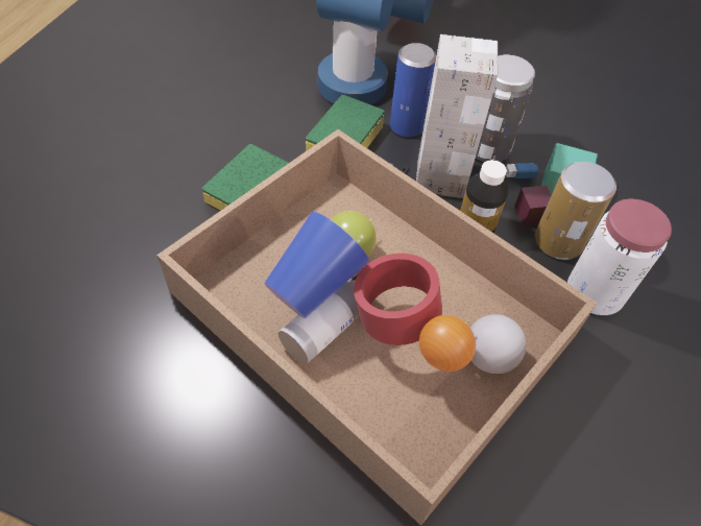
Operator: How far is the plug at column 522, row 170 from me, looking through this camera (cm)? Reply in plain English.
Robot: 90.4 centimetres from the camera.
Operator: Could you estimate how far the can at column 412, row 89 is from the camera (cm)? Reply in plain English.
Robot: It's 88.3 centimetres away.
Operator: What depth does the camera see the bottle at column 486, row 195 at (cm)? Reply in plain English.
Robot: The camera is 78.2 centimetres from the bottle at column 486, row 195.
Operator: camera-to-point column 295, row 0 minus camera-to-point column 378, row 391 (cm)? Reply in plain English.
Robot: Point column 295, row 0 is farther by 45.9 centimetres.
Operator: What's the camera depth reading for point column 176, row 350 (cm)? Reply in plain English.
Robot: About 73.1 centimetres.
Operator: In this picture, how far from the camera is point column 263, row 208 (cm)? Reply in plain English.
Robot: Looks like 81.2 centimetres.
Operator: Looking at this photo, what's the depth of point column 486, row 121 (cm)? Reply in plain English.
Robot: About 87.4 centimetres.
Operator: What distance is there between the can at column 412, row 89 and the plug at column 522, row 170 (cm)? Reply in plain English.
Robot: Around 19.6 centimetres.
